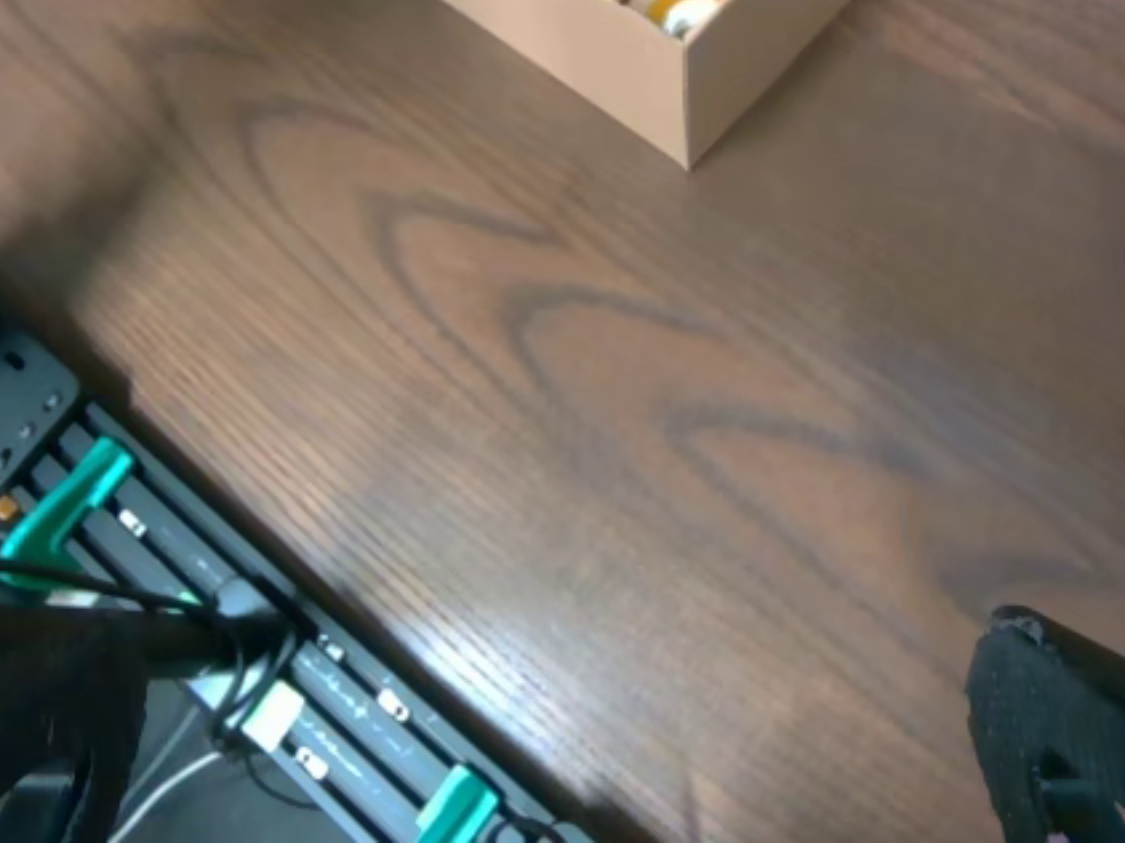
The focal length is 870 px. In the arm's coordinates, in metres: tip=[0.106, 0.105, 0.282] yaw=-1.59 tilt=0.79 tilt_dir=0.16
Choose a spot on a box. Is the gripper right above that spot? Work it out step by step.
Box: pixel (673, 84)
Where the gripper would land: (664, 675)
Error right in the image ≈ 0.016 m
Error up in the image ≈ 0.247 m
Image right, in the arm's axes = (cos(yaw), sin(yaw)) = (cos(-1.59), sin(-1.59)) = (-0.019, -1.000)
Image up, in the arm's axes = (-sin(yaw), cos(yaw)) = (1.000, -0.019)
Move = error right * image right + error up * image up = 0.016 * (-0.019, -1.000) + 0.247 * (1.000, -0.019) = (0.247, -0.021) m
New position = tip + move = (0.106, 0.105) + (0.247, -0.021) = (0.353, 0.084) m
Distance to move = sqrt(0.247^2 + (-0.021)^2) = 0.248 m
Lined up (within 0.02 m)? 0.248 >= 0.02, so no
